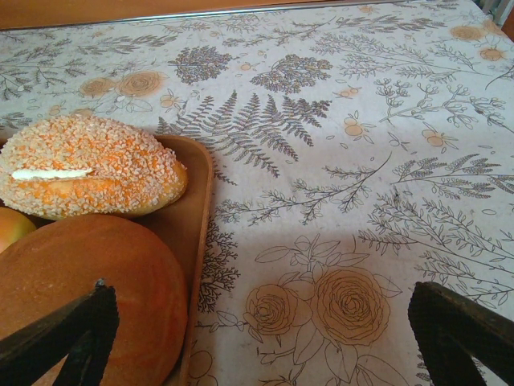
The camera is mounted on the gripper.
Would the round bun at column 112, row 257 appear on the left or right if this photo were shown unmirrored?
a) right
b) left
b
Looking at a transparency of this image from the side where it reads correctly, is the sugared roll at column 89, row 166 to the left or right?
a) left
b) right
a
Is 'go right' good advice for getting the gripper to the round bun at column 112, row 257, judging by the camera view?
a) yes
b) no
b
